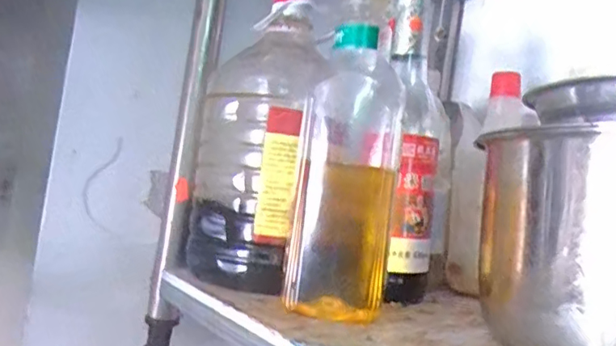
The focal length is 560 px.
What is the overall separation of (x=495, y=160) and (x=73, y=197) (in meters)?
0.384

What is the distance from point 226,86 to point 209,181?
0.267 ft

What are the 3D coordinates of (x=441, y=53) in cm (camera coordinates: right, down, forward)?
(16.1, -14.3, 67.6)

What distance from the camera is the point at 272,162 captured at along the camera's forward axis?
44.0cm

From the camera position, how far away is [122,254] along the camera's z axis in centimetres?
56.5

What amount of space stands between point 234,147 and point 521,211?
22.8 centimetres

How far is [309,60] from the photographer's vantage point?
0.504 m

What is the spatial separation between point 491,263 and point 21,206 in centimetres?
64.2

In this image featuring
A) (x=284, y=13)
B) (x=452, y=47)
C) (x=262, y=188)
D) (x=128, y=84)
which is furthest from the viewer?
(x=452, y=47)

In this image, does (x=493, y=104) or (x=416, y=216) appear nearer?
(x=416, y=216)

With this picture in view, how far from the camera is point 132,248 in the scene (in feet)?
1.859

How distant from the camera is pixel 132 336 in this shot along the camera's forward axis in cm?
55.1

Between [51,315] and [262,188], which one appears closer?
[262,188]

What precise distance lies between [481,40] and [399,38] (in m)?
0.229

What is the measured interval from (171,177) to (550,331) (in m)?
0.348

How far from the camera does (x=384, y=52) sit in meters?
0.432

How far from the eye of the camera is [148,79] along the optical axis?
564 mm

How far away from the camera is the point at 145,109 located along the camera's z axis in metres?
0.638

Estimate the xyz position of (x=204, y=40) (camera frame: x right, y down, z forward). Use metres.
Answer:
(-0.099, -0.128, 0.539)

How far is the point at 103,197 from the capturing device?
0.548m

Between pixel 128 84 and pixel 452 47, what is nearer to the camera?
pixel 128 84

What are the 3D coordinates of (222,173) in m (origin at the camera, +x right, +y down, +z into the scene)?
(-0.072, 0.000, 0.472)

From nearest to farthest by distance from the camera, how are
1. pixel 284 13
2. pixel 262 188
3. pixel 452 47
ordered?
pixel 262 188, pixel 284 13, pixel 452 47
